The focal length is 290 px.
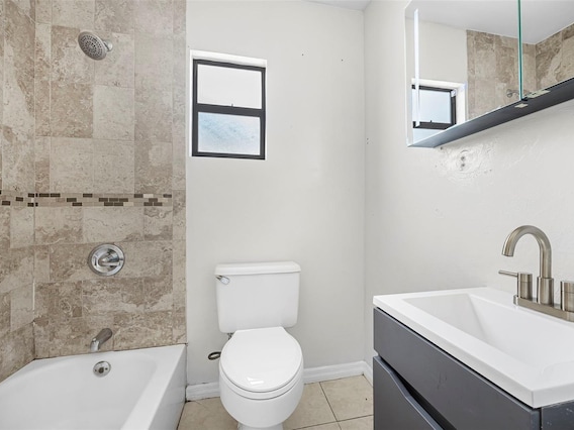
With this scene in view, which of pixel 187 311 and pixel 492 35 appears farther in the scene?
pixel 187 311

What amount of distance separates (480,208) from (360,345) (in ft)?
4.22

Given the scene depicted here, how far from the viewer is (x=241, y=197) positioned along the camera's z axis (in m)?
1.77

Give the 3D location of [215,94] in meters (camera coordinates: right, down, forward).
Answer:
(-0.46, -0.78, 1.92)

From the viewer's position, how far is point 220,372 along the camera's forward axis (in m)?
1.26

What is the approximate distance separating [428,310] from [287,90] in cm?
149

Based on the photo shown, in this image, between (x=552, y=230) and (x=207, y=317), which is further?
(x=207, y=317)

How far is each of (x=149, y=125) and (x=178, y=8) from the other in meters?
0.71

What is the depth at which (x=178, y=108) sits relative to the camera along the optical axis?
67.4 inches

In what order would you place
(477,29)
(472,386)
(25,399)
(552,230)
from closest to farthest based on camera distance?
(472,386) < (552,230) < (477,29) < (25,399)

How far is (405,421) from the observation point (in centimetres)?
74

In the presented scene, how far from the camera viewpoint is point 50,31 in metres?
1.60

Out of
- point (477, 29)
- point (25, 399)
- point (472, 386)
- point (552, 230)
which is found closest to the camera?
point (472, 386)

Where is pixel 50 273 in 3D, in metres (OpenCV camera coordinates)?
(-1.24, 0.30, 1.60)

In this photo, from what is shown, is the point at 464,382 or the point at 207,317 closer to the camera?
the point at 464,382

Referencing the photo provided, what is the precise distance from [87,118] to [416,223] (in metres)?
1.80

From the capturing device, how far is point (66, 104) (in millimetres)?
1602

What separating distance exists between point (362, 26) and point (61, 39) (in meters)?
1.76

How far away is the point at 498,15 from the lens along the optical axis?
89cm

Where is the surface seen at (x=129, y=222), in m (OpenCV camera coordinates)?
(-0.86, 0.04, 1.66)

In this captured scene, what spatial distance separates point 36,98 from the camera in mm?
1581

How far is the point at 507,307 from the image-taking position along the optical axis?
2.65ft

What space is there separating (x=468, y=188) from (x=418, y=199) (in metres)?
0.29
